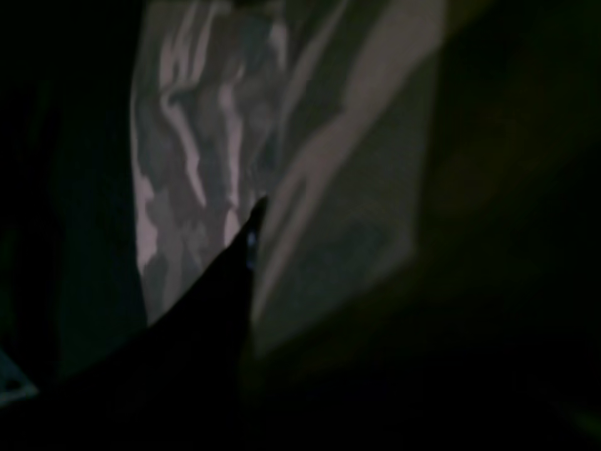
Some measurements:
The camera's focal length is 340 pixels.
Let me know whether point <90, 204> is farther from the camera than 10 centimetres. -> yes
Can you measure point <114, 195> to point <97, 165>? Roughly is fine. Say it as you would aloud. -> three centimetres
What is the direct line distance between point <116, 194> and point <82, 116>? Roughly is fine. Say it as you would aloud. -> seven centimetres
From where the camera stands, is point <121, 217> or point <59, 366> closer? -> point <121, 217>
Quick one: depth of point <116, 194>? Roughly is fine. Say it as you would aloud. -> twenty-five centimetres
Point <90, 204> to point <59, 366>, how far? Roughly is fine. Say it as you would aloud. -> fourteen centimetres
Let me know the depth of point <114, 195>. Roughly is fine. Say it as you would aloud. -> twenty-five centimetres
